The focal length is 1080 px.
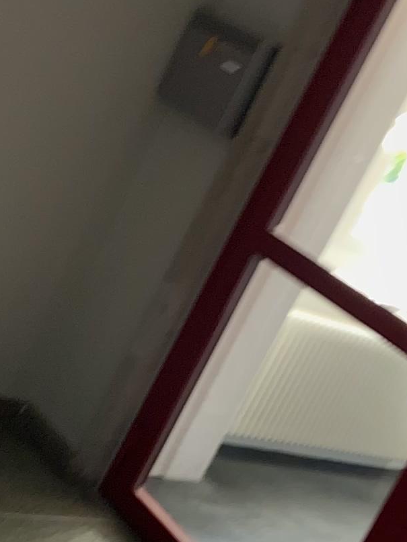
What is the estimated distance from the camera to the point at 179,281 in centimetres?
357

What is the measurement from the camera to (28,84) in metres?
3.44

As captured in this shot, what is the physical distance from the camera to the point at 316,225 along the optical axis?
4127 millimetres

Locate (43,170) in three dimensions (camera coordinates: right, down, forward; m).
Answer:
(-0.54, -0.34, 3.62)

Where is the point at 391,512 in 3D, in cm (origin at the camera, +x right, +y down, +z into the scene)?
(50, 65, 288)

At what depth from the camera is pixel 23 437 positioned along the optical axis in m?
3.84

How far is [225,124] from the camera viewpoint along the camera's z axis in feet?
11.7

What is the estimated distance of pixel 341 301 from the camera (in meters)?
2.99

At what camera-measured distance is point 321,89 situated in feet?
11.1

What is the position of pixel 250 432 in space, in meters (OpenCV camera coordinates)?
(0.20, 0.69, 4.62)

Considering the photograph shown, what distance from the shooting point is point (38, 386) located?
3963 mm

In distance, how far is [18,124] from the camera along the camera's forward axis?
11.4 ft
